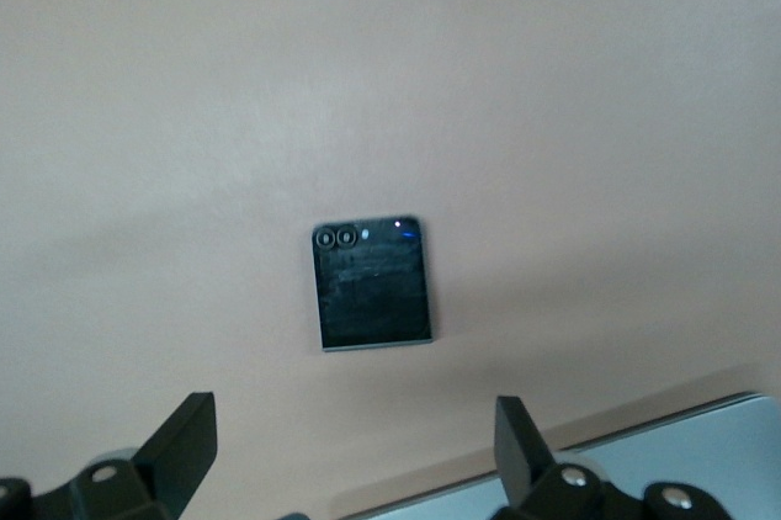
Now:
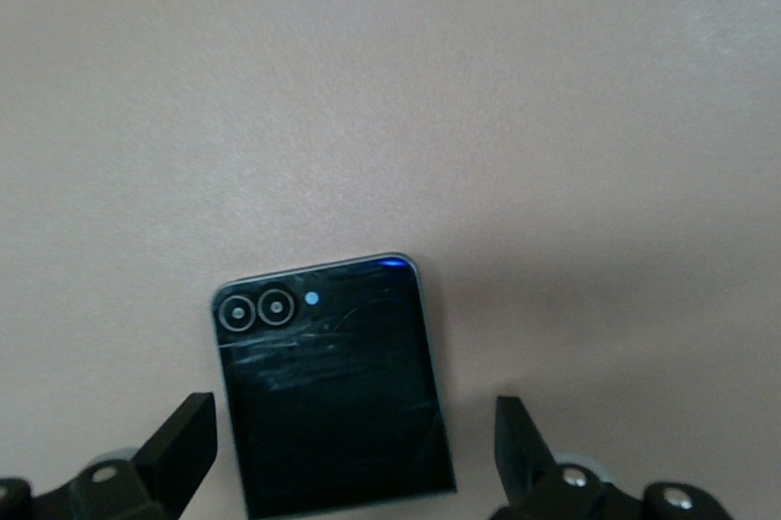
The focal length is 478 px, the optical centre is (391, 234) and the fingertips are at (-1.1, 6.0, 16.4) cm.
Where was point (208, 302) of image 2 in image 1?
[309, 231]
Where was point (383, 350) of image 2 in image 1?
[401, 263]
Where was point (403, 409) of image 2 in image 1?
[408, 295]
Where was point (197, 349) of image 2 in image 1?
[297, 258]
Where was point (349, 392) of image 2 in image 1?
[381, 284]
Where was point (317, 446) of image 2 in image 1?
[362, 311]
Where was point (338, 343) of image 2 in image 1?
[377, 258]
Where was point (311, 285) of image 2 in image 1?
[364, 227]
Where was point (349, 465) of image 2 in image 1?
[378, 321]
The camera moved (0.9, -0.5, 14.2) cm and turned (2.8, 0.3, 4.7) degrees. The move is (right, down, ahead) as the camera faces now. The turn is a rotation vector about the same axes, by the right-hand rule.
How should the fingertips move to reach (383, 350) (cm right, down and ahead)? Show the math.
In image 1: (401, 263)
Lens distortion: small
Corrected for the turn = (401, 263) rotated by (-2.8, -0.3, -4.7) degrees = (402, 286)
Disparity in y = 286 − 350 = -64 px
Pixels from centre = 286 − 234 = 52 px
Depth = (focal length × move down − pixels from centre × move ahead) / disparity = (478 × (-0.5) − 52 × 14.2) / (-64) = (-239 − 738.4) / (-64) = -977.4 / (-64) = 15.3 cm
Right of the camera = (x − centre x) × depth / focal length = (383 − 391) × 15.3 / 478 = -0.3 cm
Down from the camera = (y − centre y) × depth / focal length = (350 − 234) × 15.3 / 478 = 3.7 cm
From the fingertips = (right, down, depth) − fingertips = (-0.3, 3.7, 15.3) − (-1.1, 6.0, 16.4) = (0.8, -2.3, -1.1) cm
Between the fingers? no
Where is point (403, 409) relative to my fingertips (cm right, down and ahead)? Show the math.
In image 1: (408, 295)
Lens distortion: small
Corrected for the turn = (408, 295) rotated by (-2.8, -0.3, -4.7) degrees = (412, 317)
Disparity in y = 317 − 409 = -92 px
Pixels from centre = 317 − 234 = 83 px
Depth = (focal length × move down − pixels from centre × move ahead) / disparity = (478 × (-0.5) − 83 × 14.2) / (-92) = (-239 − 1178.6) / (-92) = -1417.6 / (-92) = 15.4 cm
Right of the camera = (x − centre x) × depth / focal length = (403 − 391) × 15.4 / 478 = 0.4 cm
Down from the camera = (y − centre y) × depth / focal length = (409 − 234) × 15.4 / 478 = 5.6 cm
From the fingertips = (right, down, depth) − fingertips = (0.4, 5.6, 15.4) − (-1.1, 6.0, 16.4) = (1.5, -0.4, -1.0) cm
Between the fingers? yes
